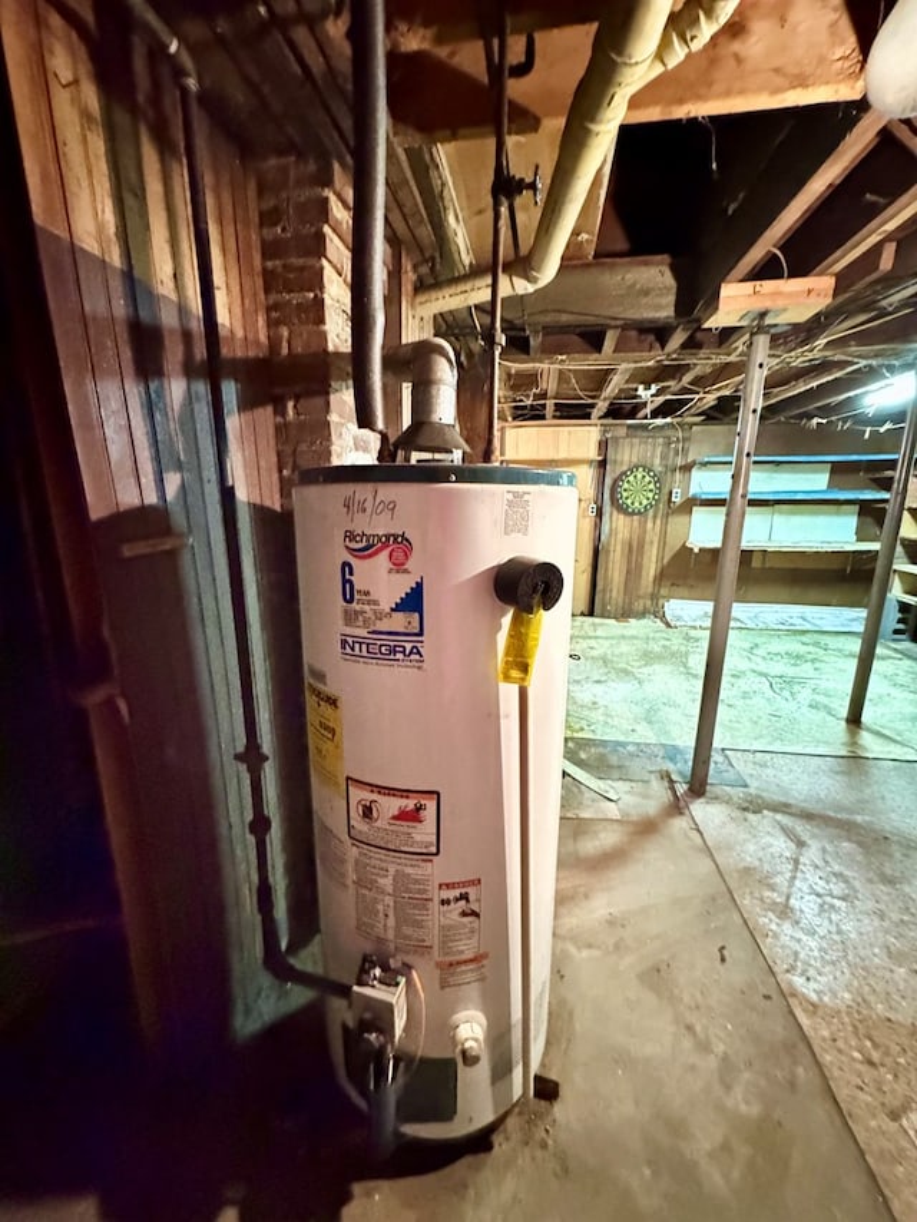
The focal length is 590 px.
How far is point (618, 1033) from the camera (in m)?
1.603
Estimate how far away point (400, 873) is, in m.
1.147
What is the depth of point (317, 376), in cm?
148.8
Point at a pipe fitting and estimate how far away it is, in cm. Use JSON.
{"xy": [429, 396], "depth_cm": 131.8}
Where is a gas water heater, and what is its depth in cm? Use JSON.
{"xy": [437, 774], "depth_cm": 109.4}
